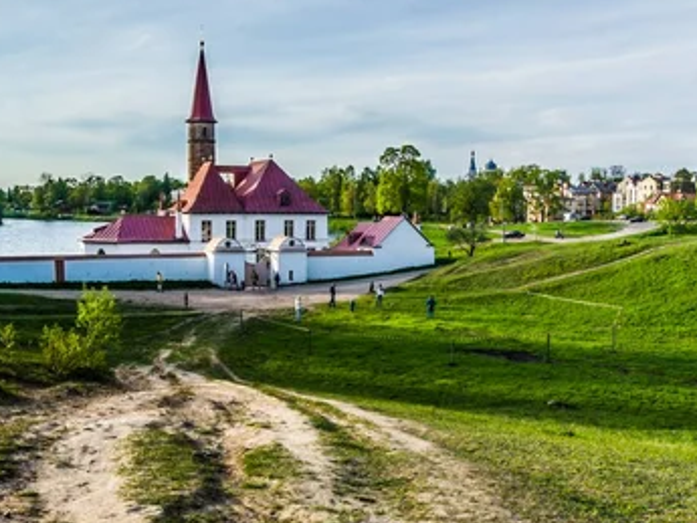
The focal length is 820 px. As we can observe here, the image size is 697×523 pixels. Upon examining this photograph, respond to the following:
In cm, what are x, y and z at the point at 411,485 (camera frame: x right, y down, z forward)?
(99, 353, 1282)

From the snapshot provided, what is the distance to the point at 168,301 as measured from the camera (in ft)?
156

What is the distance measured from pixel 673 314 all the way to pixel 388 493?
29.9 m

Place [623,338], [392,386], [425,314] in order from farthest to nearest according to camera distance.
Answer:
[425,314] > [623,338] > [392,386]

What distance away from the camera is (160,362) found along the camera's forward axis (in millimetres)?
29617

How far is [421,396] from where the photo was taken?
83.9 ft

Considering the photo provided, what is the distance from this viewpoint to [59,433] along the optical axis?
15639mm

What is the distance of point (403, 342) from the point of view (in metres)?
33.6

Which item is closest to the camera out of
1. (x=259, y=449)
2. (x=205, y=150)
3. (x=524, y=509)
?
(x=524, y=509)

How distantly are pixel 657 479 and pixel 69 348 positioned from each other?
16446 millimetres

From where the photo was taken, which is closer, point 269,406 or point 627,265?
point 269,406

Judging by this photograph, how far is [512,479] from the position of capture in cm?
1330

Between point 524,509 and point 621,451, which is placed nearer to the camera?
point 524,509

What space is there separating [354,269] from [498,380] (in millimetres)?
35355

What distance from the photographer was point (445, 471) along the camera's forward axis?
44.8 feet

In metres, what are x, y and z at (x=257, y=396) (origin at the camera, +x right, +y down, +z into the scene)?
(-2.40, 3.61, 22.06)

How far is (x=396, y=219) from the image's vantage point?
6511 centimetres

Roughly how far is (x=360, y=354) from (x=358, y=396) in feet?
21.0

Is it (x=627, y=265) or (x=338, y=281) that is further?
(x=338, y=281)

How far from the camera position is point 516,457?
15178mm

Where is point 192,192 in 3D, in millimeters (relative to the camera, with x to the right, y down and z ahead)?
(-12610, -5580, 68376)

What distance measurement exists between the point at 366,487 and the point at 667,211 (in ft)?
225

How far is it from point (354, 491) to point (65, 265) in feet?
150
